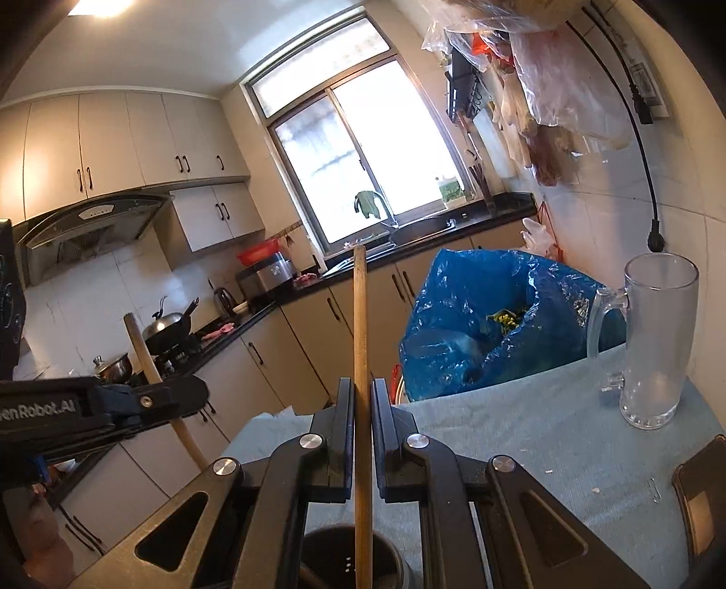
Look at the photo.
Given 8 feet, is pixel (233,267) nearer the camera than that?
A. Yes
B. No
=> A
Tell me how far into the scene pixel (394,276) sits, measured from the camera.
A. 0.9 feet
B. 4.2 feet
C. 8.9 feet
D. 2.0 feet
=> B
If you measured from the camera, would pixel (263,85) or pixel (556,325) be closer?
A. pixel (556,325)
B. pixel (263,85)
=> A
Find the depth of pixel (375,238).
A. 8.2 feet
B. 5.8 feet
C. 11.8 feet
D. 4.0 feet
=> B
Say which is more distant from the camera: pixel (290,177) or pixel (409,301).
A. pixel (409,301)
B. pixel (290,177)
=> B
